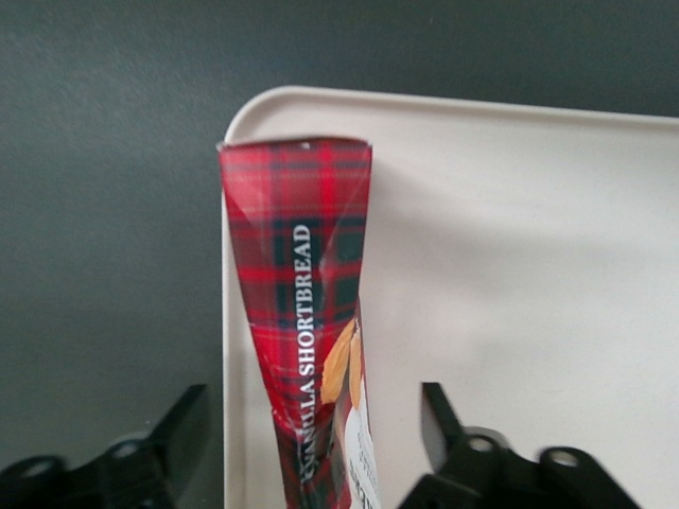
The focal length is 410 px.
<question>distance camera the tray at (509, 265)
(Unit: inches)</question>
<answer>It's 9.1 in away.</answer>
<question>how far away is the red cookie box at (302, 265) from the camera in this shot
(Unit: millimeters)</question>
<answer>I'd estimate 97 mm.</answer>
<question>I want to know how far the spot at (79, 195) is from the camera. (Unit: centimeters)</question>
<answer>Depth: 20.2 cm.</answer>
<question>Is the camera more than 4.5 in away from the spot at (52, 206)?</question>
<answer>Yes.</answer>
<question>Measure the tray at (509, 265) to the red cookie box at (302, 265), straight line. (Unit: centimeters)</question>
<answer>About 16.9 cm apart.</answer>
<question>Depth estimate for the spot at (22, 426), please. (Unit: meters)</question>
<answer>Roughly 0.226 m from the viewpoint.</answer>
